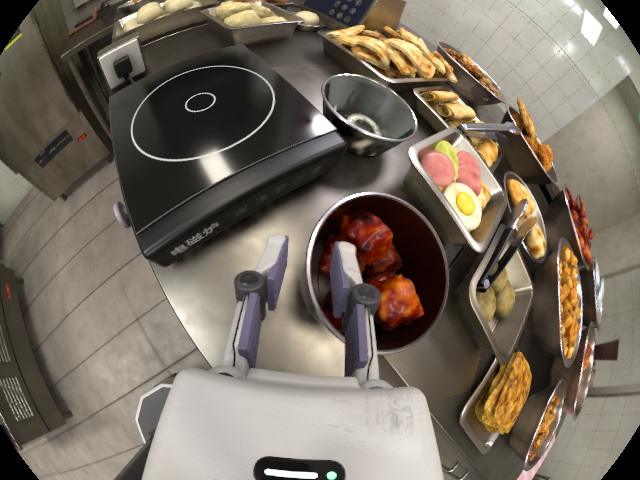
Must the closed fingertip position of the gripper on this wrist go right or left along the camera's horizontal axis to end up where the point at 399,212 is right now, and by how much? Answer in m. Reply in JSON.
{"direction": "right", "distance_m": 0.086}

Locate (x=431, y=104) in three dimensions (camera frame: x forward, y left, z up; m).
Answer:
(0.381, -0.243, 0.296)

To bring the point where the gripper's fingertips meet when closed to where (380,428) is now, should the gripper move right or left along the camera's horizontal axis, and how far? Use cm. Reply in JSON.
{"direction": "right", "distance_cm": 2.1}

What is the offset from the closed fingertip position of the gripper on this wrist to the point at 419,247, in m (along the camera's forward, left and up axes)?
(0.086, -0.113, 0.008)

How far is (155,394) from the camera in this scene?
577 mm

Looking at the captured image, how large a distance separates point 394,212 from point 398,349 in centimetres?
12.9

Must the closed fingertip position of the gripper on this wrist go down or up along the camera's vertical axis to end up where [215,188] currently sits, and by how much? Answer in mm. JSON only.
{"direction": "up", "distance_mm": 63}

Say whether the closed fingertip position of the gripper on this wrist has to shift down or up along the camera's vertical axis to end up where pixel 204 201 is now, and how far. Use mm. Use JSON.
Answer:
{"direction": "up", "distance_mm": 50}

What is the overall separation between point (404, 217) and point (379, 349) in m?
0.129

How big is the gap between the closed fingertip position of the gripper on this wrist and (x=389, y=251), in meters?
0.112

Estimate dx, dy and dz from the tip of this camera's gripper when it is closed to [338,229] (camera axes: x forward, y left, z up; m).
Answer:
(0.117, -0.028, 0.028)

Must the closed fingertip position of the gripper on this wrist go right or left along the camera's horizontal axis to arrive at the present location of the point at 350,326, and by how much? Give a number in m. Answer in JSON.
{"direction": "right", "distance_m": 0.021}

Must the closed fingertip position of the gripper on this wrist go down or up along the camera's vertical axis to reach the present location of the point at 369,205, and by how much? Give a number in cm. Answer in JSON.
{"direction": "up", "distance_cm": 4.9}

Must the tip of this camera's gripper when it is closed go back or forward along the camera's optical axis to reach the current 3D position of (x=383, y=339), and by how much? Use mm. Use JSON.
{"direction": "forward", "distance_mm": 54}

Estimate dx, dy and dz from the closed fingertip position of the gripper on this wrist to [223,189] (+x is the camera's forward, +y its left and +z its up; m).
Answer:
(0.048, 0.080, 0.062)

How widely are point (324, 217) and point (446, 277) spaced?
13.0cm

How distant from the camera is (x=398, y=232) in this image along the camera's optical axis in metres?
0.235

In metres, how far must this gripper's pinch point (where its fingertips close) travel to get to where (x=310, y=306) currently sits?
0.072

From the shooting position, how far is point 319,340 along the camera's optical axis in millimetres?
223

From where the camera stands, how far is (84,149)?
73.0 centimetres
